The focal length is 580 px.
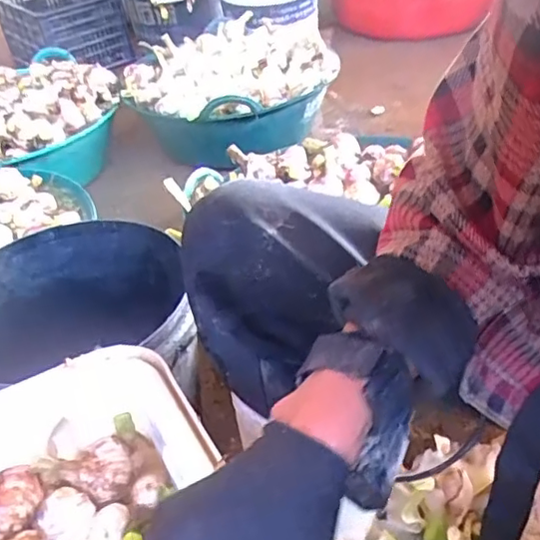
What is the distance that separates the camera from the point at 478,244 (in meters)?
0.318

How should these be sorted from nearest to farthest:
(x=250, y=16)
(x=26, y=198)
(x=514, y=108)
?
(x=514, y=108) → (x=26, y=198) → (x=250, y=16)

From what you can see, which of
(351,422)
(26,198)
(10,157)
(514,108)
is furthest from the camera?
(10,157)

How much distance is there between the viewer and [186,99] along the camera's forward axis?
4.313ft

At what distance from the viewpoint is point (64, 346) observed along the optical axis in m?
0.779

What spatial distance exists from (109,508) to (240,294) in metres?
0.192

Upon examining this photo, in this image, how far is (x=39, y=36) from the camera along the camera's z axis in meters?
1.939

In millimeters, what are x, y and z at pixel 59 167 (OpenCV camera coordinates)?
(-453, -221, 1252)

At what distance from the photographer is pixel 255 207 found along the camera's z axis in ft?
1.476

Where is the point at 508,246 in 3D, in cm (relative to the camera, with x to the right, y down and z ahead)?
(12.9, -1.3, 31.5)

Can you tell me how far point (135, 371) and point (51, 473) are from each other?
100 mm

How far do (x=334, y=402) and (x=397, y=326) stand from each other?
0.054 metres

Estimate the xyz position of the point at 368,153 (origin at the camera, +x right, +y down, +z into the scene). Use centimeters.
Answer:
(18.0, -21.2, 105.7)

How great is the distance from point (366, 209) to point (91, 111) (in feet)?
3.387

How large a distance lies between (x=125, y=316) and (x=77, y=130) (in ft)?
2.250

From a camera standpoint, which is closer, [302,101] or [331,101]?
[302,101]

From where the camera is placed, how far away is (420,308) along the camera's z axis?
0.315 m

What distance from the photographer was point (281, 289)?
1.477 ft

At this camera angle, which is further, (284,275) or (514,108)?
(284,275)

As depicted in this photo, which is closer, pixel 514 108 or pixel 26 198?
pixel 514 108

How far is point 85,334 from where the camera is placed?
0.786 meters

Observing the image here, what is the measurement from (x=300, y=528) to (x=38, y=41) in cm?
209.3

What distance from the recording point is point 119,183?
1.355m
